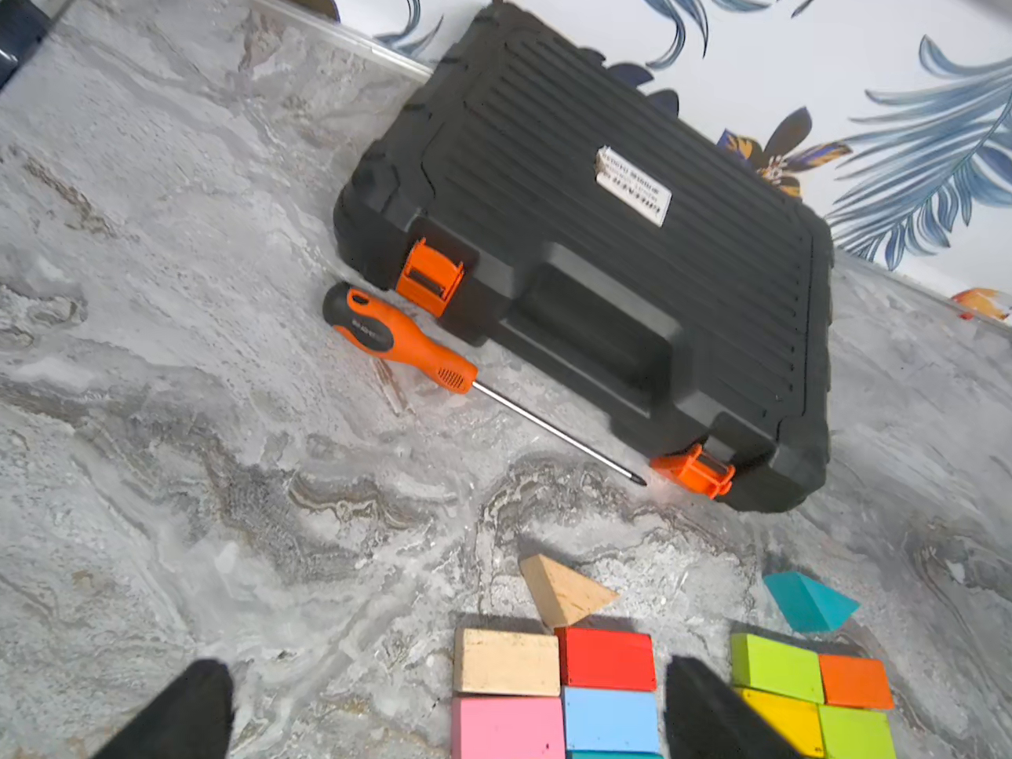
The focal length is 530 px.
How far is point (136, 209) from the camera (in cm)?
34.7
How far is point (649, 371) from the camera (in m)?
0.366
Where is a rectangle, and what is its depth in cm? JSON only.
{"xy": [506, 729], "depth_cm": 28.2}
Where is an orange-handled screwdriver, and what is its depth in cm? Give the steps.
Pixel: (376, 327)
Endpoints: (325, 298), (644, 478)
Apparent size = √((644 − 325)² + (478 − 298)²) = 366 px
Actual size ≈ 25.5 cm
Depth = focal length × actual size / apparent size = 530 × 25.5 / 366 = 36.9 cm
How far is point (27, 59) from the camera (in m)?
0.365
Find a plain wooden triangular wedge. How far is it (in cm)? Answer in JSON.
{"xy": [569, 596], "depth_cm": 32.0}
